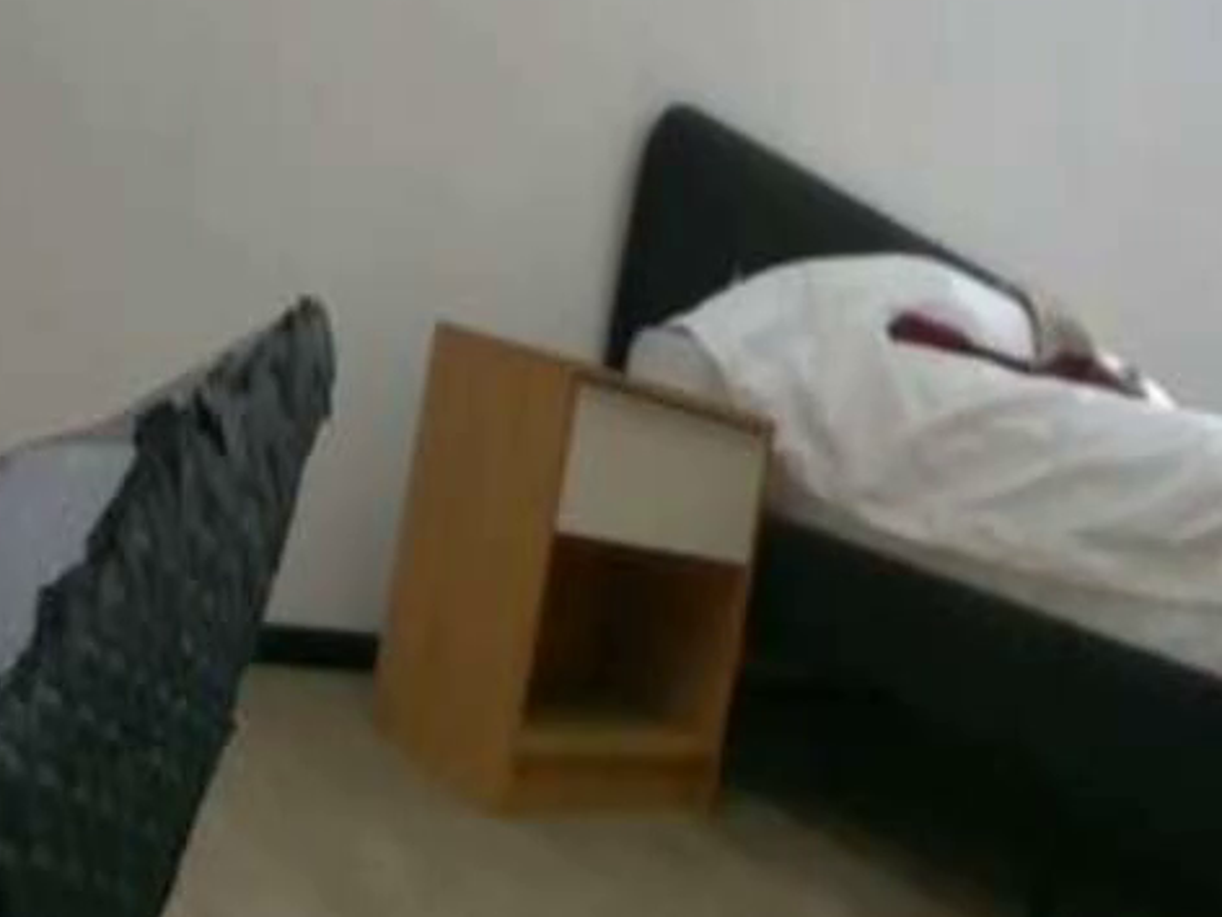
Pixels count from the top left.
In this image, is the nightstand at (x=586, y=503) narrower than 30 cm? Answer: No.
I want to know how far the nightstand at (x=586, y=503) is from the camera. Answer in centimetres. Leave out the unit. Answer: 149.0
